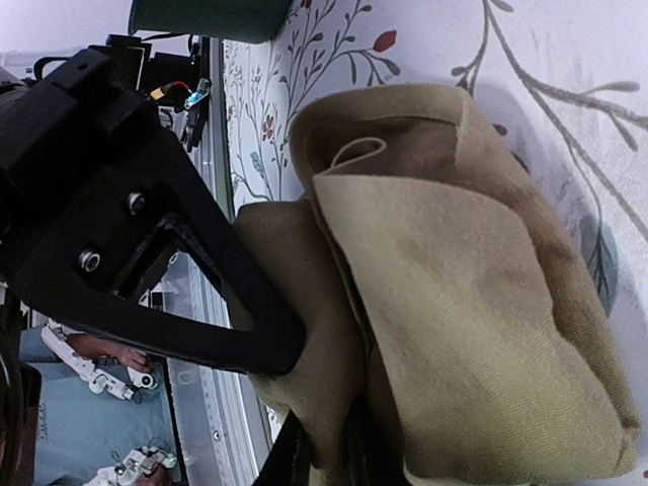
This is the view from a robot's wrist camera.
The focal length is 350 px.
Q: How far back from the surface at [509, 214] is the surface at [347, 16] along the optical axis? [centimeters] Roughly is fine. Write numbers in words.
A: six centimetres
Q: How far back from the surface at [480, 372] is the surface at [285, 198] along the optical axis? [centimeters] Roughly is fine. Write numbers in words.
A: eleven centimetres
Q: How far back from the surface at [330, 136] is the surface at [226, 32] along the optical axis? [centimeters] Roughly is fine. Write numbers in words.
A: seven centimetres
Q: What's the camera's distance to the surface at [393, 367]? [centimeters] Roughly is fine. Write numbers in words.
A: seven centimetres
